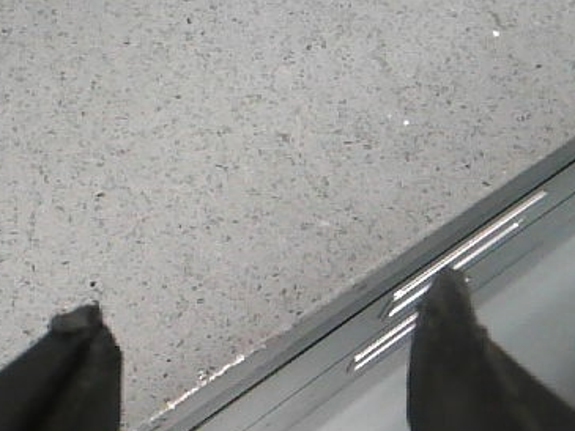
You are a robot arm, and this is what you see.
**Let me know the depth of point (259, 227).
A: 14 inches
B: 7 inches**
A: 14 inches

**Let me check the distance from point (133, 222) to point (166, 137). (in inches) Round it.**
2 inches

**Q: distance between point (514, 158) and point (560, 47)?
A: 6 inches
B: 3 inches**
B: 3 inches

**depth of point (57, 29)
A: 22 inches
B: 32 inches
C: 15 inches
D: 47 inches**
C: 15 inches

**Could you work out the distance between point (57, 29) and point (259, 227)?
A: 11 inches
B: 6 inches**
B: 6 inches

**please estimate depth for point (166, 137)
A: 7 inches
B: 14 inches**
B: 14 inches

